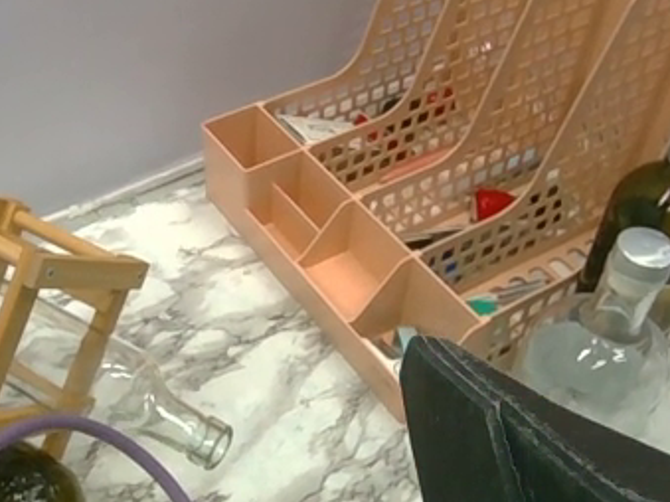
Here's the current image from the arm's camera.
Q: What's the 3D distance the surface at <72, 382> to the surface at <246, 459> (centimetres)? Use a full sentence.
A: The surface at <72, 382> and the surface at <246, 459> sit about 16.0 cm from each other.
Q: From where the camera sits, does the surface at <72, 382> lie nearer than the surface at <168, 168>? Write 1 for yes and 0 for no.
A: 1
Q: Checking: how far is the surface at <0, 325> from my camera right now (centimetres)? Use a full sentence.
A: From the lens, the surface at <0, 325> is about 47.1 cm away.
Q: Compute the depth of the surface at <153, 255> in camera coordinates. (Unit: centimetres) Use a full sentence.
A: The camera depth at the surface at <153, 255> is 80.7 cm.
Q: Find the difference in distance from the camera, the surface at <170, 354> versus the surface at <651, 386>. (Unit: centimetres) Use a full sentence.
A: Depth-wise, the surface at <170, 354> exceeds the surface at <651, 386> by 13.8 cm.
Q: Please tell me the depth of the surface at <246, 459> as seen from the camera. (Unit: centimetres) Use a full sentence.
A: The distance between the lens and the surface at <246, 459> is 66.1 cm.
